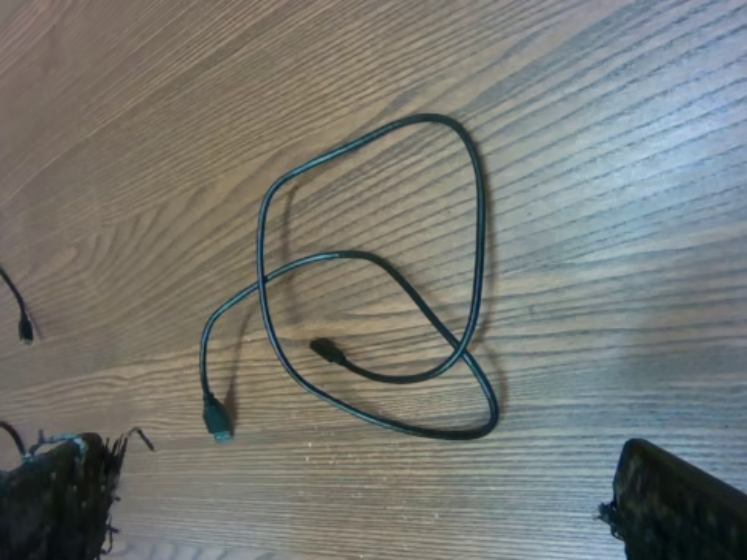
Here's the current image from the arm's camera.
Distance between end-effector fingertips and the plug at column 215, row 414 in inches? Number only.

12.3

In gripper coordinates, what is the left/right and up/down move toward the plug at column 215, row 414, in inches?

left by 4.7; down by 7.0

